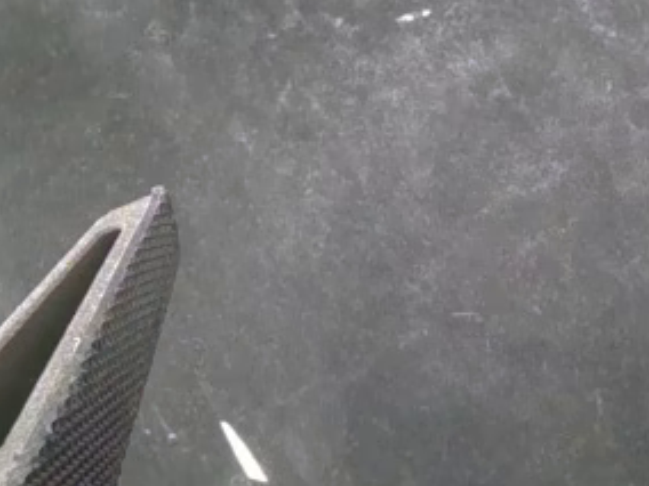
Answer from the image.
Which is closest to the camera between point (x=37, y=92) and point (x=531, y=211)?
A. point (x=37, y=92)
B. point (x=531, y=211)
B
